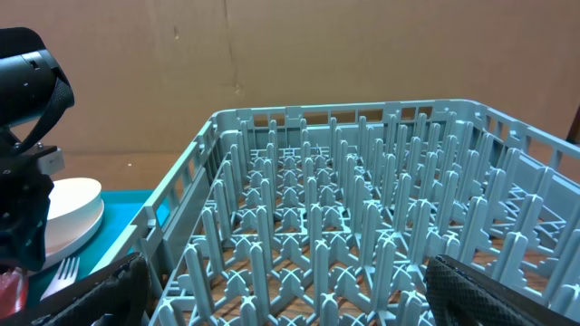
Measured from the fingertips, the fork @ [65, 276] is 35 centimeters away.
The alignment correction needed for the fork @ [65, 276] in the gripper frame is 25 centimeters to the left and 18 centimeters down.
